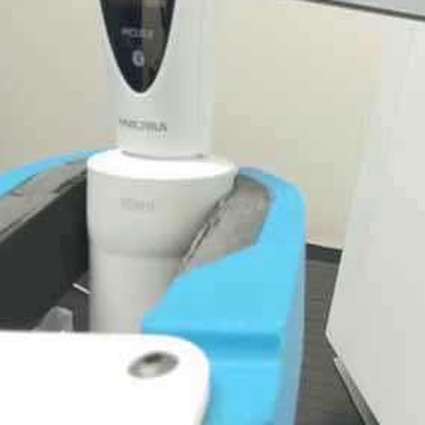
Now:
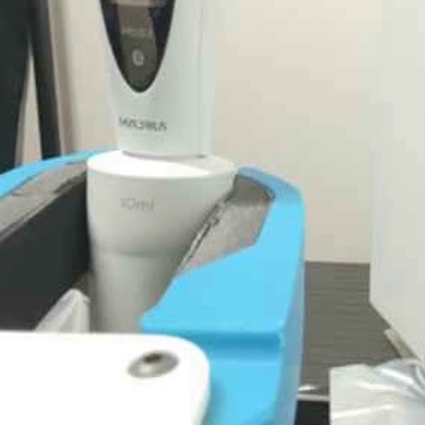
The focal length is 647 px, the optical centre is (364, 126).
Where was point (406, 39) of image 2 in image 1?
out of view
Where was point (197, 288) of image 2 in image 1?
on the gripper
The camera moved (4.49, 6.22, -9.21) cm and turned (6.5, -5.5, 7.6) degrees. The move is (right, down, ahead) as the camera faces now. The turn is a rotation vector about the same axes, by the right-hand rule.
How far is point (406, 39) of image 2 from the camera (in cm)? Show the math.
Same point in image 1: out of view, so can't triangulate
Depth by eye ≈ 51.1 cm
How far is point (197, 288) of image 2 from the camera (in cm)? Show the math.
Same point in image 1: it moves with the camera, so can't triangulate
Depth by eye ≈ 8.4 cm
